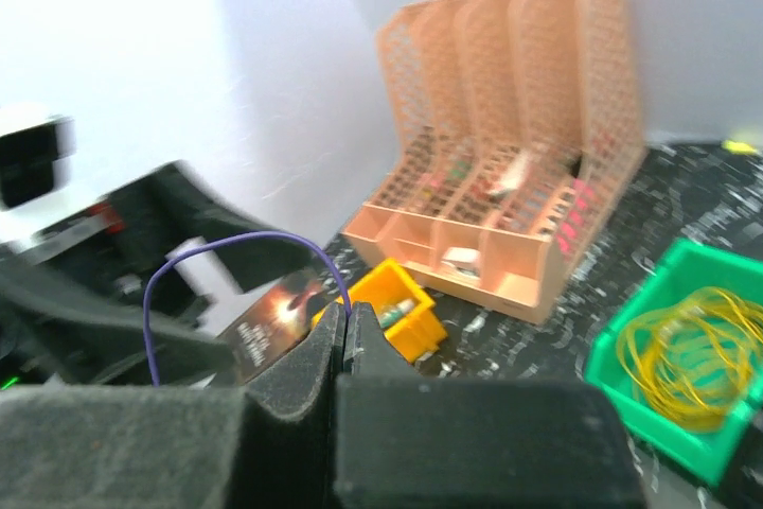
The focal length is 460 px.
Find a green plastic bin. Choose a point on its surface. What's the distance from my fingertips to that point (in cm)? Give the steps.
Where the fingertips would meet: at (348, 313), depth: about 14.9 cm
Green plastic bin: at (694, 265), depth: about 43.8 cm
Forward = object depth - fingertip depth = 43.8 - 14.9 = 28.9 cm
Right of the fingertips: about 31.8 cm
Down from the fingertips: about -1.1 cm
Straight-line distance = sqrt(forward^2 + right^2 + down^2) = sqrt(28.9^2 + 31.8^2 + (-1.1)^2) = 43.0 cm
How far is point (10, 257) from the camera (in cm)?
20.8
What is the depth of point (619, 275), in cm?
54.7
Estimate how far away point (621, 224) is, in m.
0.590
